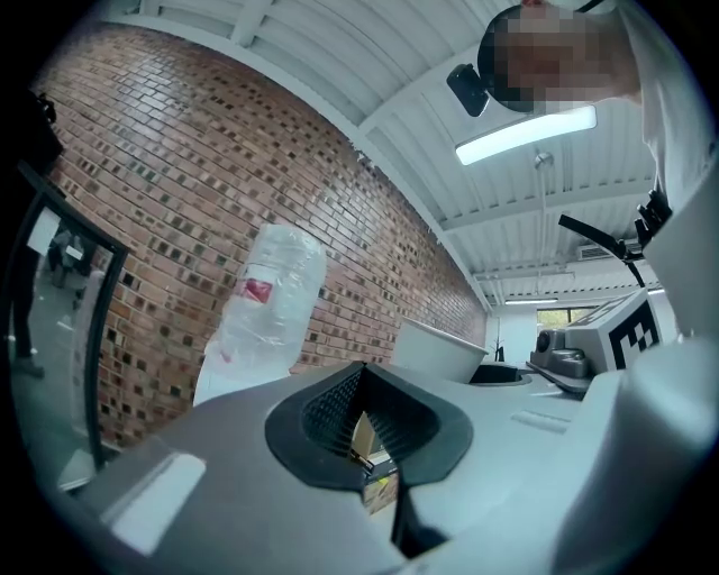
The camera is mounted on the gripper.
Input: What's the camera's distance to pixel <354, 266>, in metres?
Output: approx. 1.055 m
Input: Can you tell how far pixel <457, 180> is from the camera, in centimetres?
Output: approx. 156.7 cm
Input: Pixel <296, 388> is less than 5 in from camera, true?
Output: yes
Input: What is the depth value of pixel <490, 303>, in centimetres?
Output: approx. 372.2 cm
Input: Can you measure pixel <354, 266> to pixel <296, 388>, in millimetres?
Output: approx. 995 mm
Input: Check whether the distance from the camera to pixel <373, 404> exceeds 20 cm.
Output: no
